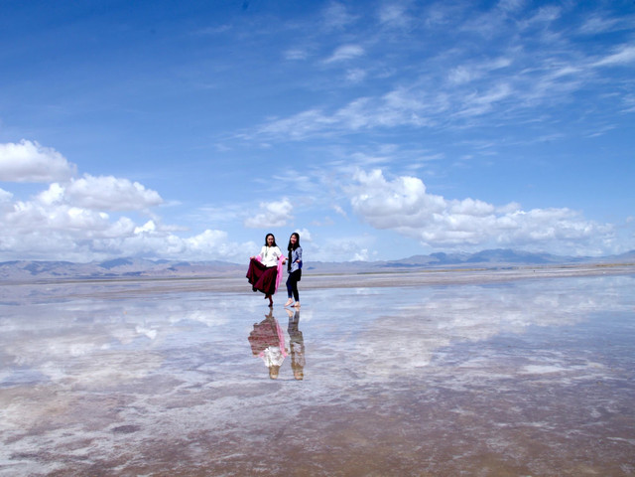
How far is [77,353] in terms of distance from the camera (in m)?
9.46

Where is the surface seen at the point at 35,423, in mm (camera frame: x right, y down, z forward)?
(-2984, 1956, 5328)

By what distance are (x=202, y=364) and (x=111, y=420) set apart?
2872mm

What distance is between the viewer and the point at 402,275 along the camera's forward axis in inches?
2491

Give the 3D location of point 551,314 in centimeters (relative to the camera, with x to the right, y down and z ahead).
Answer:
(631, 205, 1360)

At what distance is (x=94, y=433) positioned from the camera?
195 inches

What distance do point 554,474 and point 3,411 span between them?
5760 mm

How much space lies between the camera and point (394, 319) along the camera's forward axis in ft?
43.9

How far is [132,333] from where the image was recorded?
1203 cm

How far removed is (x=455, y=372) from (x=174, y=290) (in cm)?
3037

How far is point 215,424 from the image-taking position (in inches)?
201

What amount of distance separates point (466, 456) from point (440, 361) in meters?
3.82

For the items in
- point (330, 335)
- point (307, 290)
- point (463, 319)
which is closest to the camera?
point (330, 335)

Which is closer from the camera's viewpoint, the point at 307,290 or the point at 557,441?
the point at 557,441

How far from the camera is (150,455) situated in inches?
171

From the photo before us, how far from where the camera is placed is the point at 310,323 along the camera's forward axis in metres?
13.2

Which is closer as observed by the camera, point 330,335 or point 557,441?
point 557,441

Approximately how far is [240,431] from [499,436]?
2.42 metres

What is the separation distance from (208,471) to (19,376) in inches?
206

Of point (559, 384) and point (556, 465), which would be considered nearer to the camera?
point (556, 465)

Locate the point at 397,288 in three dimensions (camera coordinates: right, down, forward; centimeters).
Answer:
(463, 290, 2919)

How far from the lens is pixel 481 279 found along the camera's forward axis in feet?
131

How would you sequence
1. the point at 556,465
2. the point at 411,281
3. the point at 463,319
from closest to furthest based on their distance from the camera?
the point at 556,465, the point at 463,319, the point at 411,281
